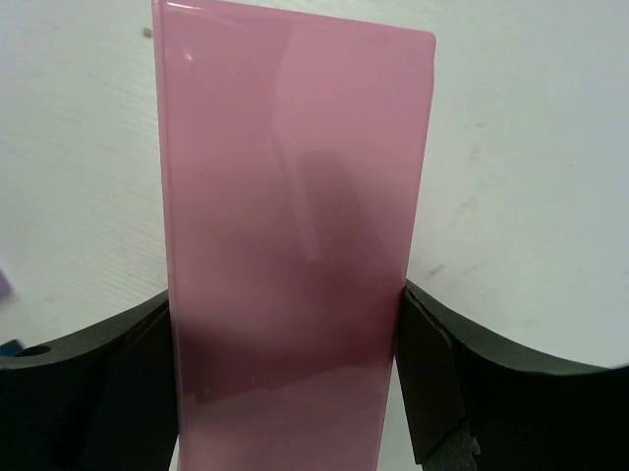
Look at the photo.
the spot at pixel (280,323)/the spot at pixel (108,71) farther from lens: the spot at pixel (108,71)
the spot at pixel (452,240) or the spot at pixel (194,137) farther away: the spot at pixel (452,240)
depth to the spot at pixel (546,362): 7 centimetres
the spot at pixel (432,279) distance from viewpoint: 26 centimetres
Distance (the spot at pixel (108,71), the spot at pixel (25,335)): 18 centimetres
